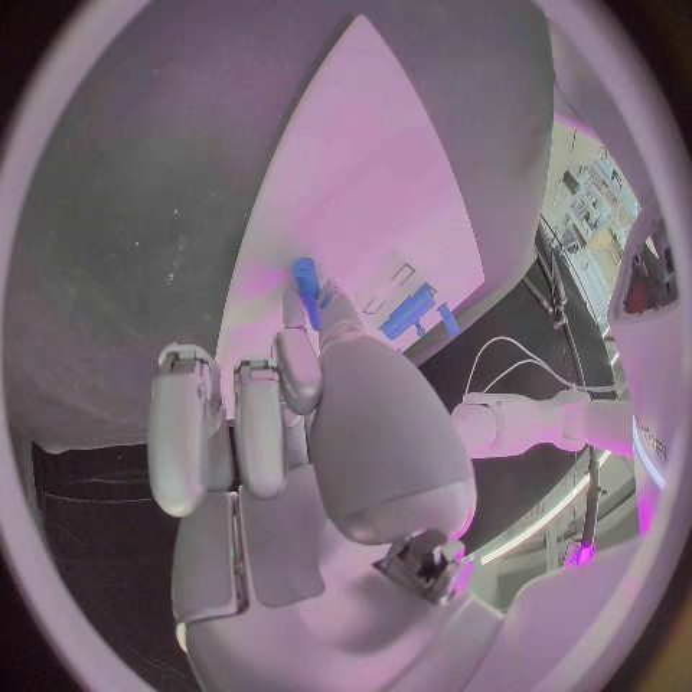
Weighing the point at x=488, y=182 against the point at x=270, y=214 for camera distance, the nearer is the point at x=270, y=214.
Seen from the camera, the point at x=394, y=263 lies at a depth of 153 mm.
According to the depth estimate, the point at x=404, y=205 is 114 mm from the camera.
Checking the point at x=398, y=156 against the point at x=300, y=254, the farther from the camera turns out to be the point at x=300, y=254.
